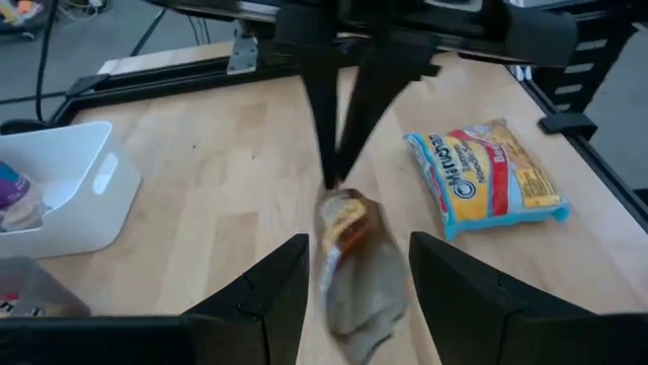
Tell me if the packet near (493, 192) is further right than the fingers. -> Yes
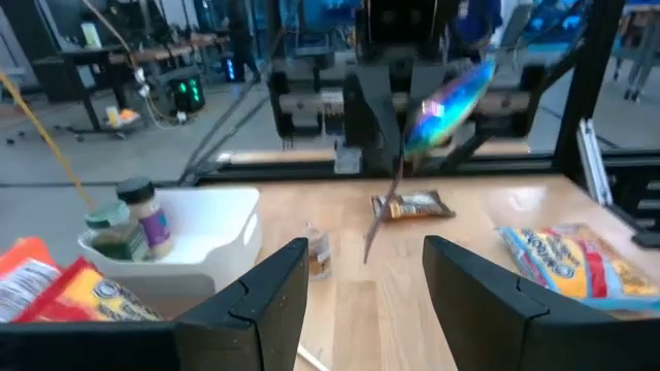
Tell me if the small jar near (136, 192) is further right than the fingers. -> No
